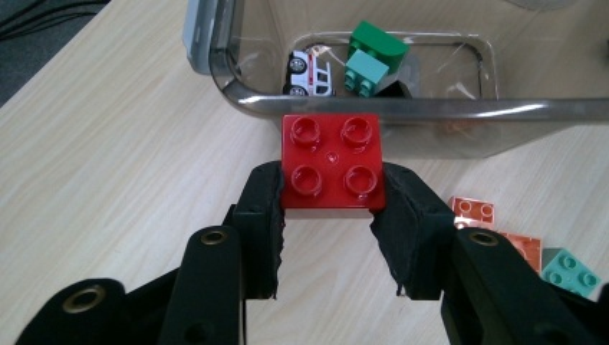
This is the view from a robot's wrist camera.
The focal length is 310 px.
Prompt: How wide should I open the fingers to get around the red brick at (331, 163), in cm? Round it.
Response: About 3 cm across.

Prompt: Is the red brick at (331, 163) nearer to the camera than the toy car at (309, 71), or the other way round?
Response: It's the red brick.

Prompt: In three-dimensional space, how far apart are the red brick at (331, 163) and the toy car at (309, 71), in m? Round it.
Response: Around 0.17 m.

